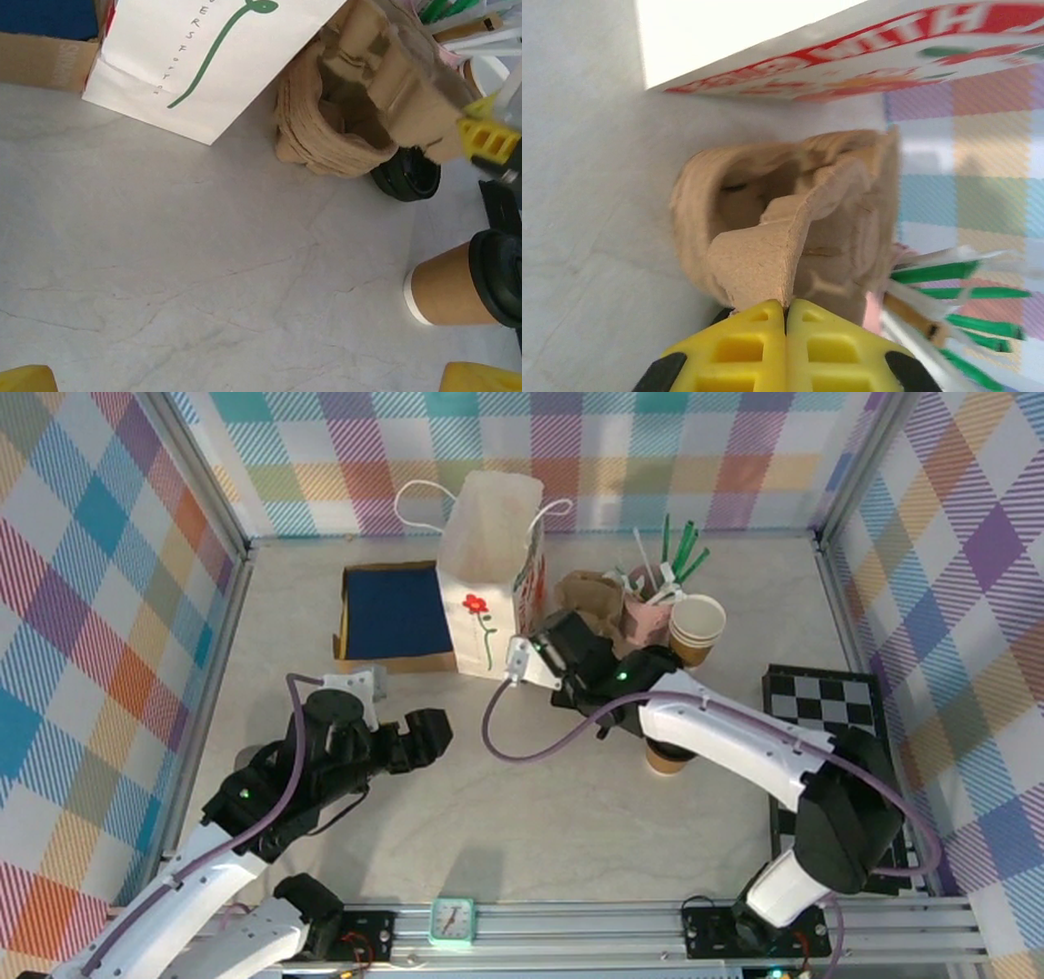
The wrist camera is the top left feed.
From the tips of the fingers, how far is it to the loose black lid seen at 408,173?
roughly 42 centimetres

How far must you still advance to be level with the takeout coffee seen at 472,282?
roughly 24 centimetres

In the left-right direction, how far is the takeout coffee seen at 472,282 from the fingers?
20 centimetres right

